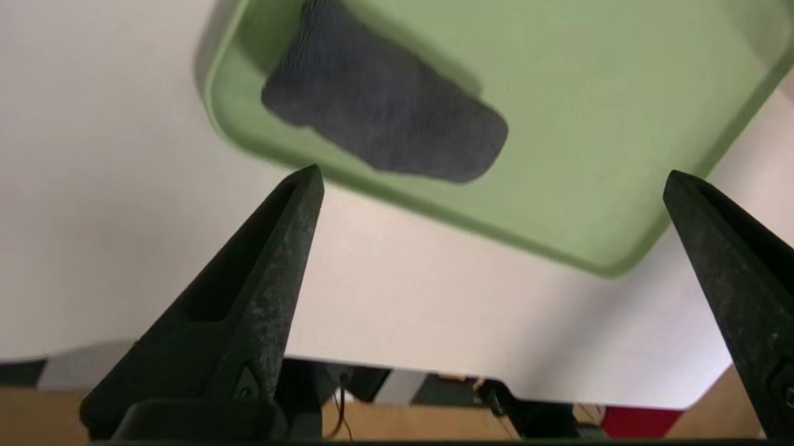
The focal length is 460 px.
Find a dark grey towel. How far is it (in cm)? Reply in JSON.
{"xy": [351, 88], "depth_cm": 20.4}
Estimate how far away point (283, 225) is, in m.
0.094
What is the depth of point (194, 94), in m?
0.223
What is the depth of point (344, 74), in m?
0.201
